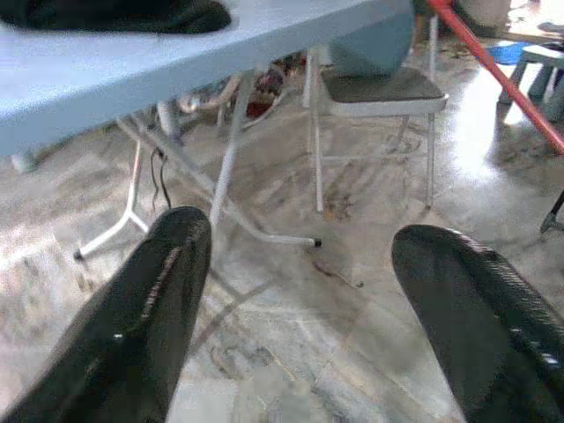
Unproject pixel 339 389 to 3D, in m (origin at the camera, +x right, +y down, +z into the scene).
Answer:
(0.126, 0.417, 0.838)

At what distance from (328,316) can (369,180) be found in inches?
25.71

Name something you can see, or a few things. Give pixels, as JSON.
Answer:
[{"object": "chair", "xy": [378, 83]}]

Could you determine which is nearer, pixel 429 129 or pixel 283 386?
pixel 283 386

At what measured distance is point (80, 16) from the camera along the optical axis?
0.523 m

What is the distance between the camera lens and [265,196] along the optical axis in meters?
1.364

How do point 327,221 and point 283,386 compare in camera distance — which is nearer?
point 283,386

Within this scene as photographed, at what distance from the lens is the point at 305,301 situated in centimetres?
101.0

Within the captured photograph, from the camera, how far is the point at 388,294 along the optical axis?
102.2 centimetres

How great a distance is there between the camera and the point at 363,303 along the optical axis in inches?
39.45

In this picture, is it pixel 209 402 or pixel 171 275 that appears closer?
pixel 171 275

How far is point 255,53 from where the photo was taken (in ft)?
1.655

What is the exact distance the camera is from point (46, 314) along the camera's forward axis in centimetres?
101.0

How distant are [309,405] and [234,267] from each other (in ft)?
1.481

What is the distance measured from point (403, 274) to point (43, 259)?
1351 mm

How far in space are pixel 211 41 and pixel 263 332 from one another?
71.5 centimetres

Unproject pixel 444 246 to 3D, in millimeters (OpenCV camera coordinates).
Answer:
(36, 8, 81)

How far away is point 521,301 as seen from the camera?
0.063 meters
